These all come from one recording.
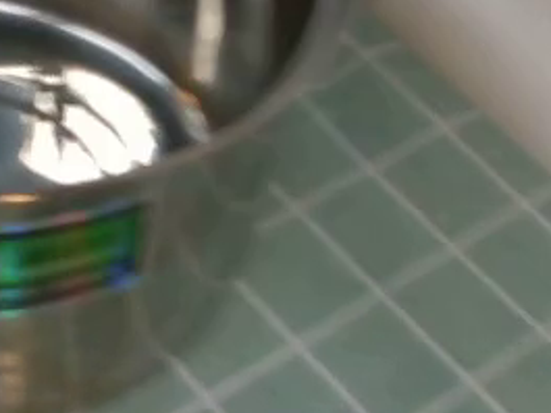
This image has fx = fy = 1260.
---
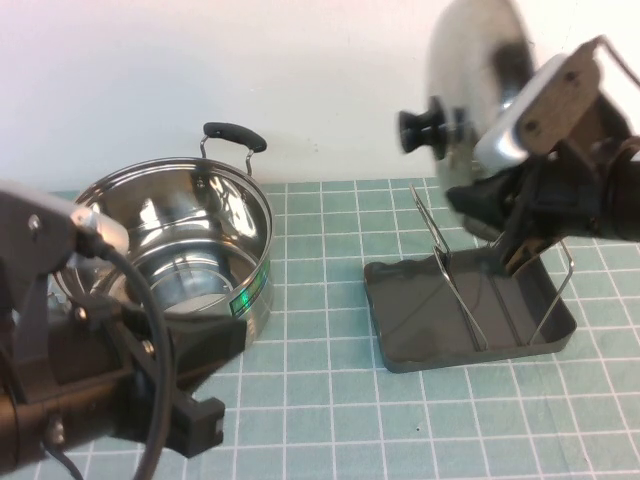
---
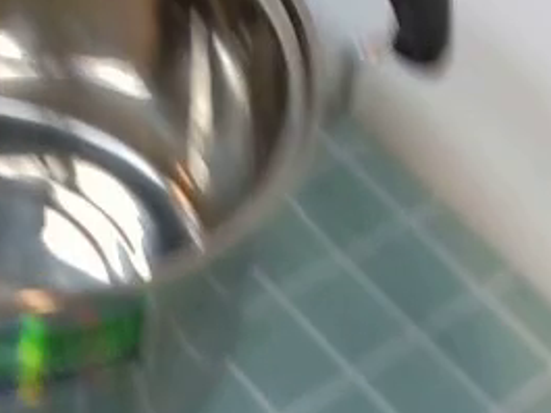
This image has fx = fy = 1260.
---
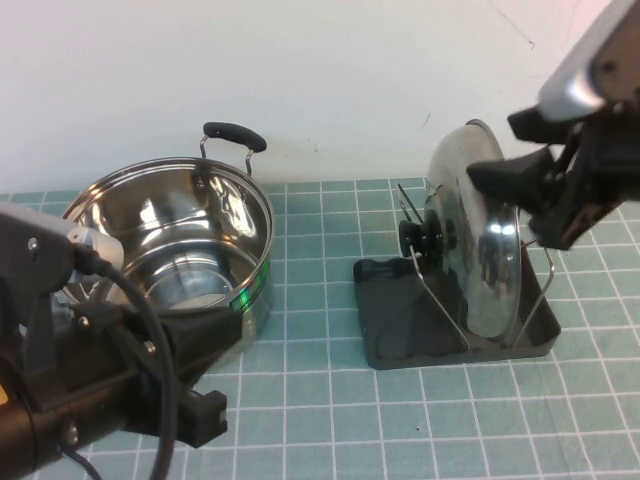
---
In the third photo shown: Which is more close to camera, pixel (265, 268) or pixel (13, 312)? pixel (13, 312)
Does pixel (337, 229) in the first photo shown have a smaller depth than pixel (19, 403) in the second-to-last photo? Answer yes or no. No.
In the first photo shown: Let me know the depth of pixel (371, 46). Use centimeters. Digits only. 52.7
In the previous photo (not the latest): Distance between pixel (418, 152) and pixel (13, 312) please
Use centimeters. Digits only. 27.8
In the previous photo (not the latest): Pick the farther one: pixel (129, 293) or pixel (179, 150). pixel (179, 150)
